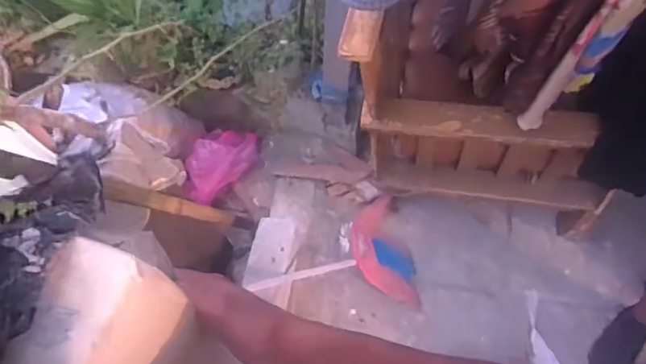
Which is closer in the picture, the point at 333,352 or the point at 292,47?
the point at 333,352

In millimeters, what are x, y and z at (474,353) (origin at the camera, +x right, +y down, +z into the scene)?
(422, 478, 1386)

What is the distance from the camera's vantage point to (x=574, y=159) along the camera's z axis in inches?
43.83

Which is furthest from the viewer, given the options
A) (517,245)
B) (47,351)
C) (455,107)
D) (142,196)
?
(517,245)

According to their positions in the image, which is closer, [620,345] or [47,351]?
[47,351]

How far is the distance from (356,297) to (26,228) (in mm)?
1254

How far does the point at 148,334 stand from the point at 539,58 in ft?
2.579

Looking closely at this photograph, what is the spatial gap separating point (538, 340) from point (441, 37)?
0.875 m

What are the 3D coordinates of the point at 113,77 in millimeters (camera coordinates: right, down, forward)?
(-571, -284, 1351)

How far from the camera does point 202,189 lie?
1.515 meters

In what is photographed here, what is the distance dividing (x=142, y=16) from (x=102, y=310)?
4.084 ft

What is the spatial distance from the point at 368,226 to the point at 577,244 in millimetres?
630

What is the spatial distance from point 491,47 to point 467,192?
0.593 meters

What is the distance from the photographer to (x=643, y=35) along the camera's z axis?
100.1 cm

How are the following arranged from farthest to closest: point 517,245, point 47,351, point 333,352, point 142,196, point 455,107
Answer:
1. point 517,245
2. point 455,107
3. point 142,196
4. point 333,352
5. point 47,351

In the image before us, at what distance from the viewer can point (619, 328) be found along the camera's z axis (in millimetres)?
1388

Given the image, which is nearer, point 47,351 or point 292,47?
point 47,351

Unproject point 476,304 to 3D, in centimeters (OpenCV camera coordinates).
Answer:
(44.6, 35.7, 144.5)

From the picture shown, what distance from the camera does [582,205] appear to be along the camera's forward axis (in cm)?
131.4

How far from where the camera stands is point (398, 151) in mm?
1397

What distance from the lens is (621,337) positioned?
138.8 centimetres

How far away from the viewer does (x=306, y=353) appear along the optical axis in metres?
0.402

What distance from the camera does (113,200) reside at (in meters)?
0.851
